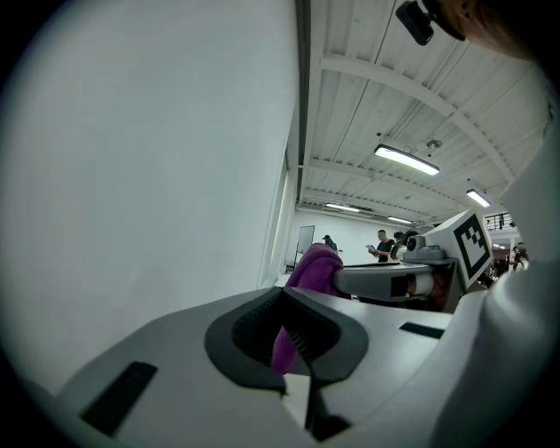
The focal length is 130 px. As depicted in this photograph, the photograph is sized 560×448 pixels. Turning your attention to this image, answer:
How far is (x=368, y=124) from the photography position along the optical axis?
1.508m

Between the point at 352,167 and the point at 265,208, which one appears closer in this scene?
the point at 265,208

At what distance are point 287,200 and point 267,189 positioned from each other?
1842 millimetres

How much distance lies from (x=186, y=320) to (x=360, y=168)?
11.042ft

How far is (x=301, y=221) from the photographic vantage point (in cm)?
436.9

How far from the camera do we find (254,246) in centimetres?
56.4

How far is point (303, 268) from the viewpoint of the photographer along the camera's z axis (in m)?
0.143

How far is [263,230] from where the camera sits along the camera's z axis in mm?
656

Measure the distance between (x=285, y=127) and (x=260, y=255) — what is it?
34.15 inches

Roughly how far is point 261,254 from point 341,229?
415.6cm

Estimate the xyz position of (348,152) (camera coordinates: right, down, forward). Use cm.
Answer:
(132.7, -139.1, 223.2)

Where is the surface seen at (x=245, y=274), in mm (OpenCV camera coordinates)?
(-135, 195, 488)

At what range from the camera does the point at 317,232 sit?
431.4cm

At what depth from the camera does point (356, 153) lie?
87.43 inches

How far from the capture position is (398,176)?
8.066 ft

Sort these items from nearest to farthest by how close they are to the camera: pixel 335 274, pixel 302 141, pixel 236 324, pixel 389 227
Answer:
1. pixel 236 324
2. pixel 335 274
3. pixel 302 141
4. pixel 389 227

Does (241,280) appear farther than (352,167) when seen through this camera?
No

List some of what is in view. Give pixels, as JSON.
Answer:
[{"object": "cloth", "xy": [283, 346]}]
